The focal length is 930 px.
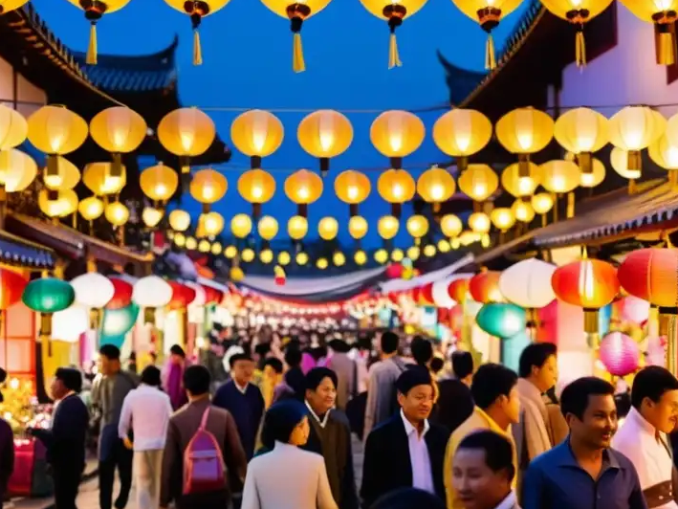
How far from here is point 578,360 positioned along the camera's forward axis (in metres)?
16.1

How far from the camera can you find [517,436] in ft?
23.6

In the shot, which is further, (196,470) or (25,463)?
(25,463)

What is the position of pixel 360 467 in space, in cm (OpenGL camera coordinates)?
(37, -368, -1612)

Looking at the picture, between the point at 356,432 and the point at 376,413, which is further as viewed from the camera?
the point at 356,432

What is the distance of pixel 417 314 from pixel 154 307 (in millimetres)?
19970

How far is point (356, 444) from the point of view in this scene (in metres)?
19.7

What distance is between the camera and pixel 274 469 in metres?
5.64

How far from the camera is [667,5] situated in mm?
7247

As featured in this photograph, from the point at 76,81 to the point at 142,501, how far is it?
10.9 metres

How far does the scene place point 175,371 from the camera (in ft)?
50.2

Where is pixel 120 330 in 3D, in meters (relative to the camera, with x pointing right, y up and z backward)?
(-3.82, -1.33, -16.33)

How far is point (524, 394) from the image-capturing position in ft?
23.7

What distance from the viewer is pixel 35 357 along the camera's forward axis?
1763cm

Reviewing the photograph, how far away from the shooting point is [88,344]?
71.9ft

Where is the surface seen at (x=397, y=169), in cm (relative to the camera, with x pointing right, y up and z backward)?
(88, 128, -1394)

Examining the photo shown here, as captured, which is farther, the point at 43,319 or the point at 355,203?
the point at 355,203

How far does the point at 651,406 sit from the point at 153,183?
1041 cm

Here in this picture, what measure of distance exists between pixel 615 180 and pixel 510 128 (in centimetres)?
600

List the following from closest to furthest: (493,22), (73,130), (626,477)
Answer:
(626,477), (493,22), (73,130)

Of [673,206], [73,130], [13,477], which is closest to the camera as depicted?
[673,206]

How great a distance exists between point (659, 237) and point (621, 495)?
6.99 meters

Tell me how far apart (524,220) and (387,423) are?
11714mm
